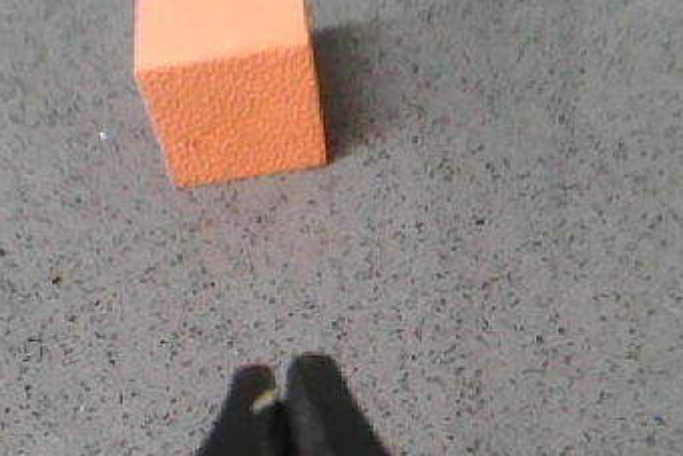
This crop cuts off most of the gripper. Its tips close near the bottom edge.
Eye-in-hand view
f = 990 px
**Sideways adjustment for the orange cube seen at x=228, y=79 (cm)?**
2.2 centimetres to the left

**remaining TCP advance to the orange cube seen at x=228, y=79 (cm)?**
22.3 centimetres

